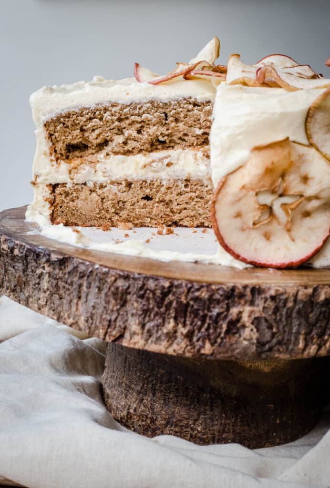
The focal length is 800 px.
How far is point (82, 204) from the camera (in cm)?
41.9
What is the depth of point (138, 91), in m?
0.40
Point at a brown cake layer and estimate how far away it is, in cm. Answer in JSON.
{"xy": [129, 128], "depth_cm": 40.8}
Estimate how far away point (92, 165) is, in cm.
41.7
